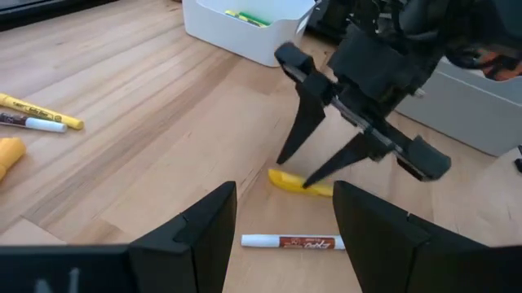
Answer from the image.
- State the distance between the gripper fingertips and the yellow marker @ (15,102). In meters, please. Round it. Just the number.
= 0.30
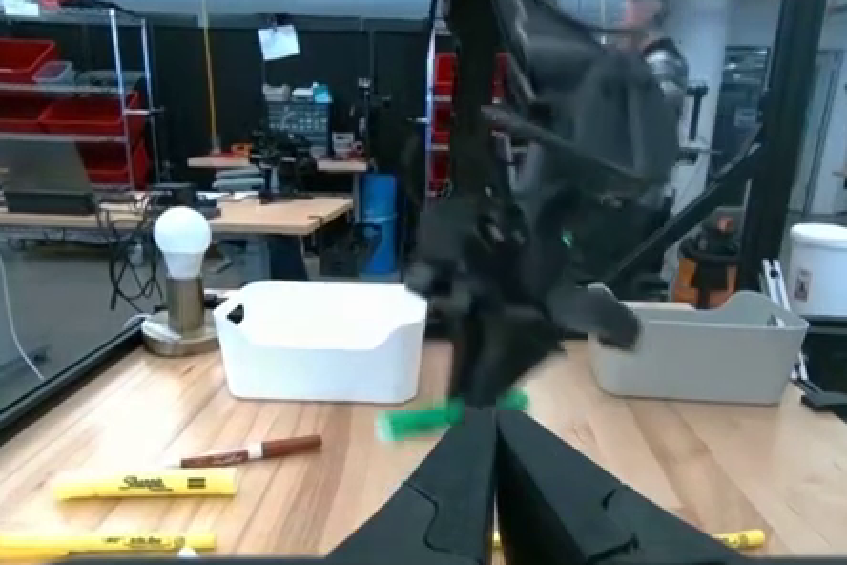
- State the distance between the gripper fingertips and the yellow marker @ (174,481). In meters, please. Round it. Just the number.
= 0.39
